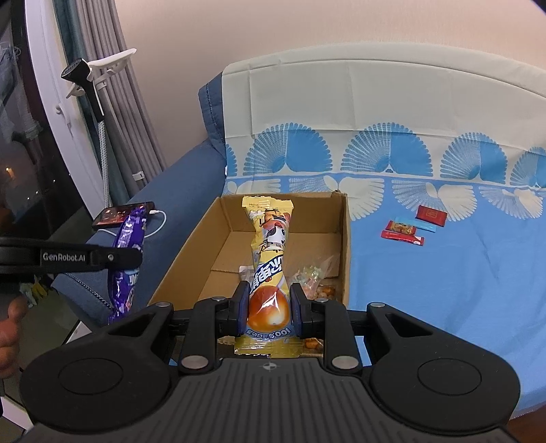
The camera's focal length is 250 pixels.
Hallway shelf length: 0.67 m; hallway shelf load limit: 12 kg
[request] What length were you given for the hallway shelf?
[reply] The hallway shelf is 0.67 m long.
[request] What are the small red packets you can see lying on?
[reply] The blue bedding
[request] Which of these is closer to the viewer: the yellow snack bag located at (271, 245) or the purple bag located at (124, 287)?
[reply] That's the yellow snack bag.
[request] If I drew a straight line from the yellow snack bag located at (271, 245) to the purple bag located at (124, 287), how long would it be in millimeters? No need to be exact.
[reply] About 148 mm, straight-line.
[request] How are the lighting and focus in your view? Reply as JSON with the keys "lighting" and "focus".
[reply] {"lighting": "bright", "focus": "sharp"}
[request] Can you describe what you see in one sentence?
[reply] A dark gripper is in front of an open cardboard box on a bed with blue and white shell-patterned fabric, with a shiny orange and yellow packet at its fingers and another gripper with a purple packet on the left.
